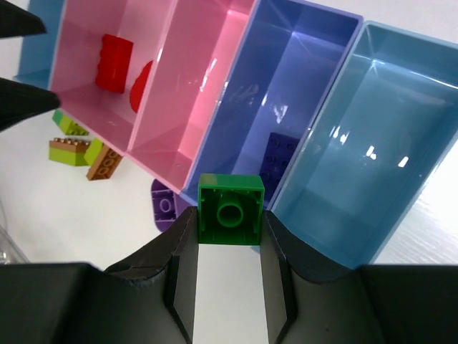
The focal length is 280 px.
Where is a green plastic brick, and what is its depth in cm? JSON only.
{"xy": [231, 198], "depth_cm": 13.5}
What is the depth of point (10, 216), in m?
0.541
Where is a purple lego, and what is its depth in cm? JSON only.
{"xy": [169, 206], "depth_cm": 27.7}
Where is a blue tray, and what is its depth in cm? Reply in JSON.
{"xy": [385, 128], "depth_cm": 22.3}
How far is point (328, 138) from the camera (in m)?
0.233
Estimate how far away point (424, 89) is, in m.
0.208
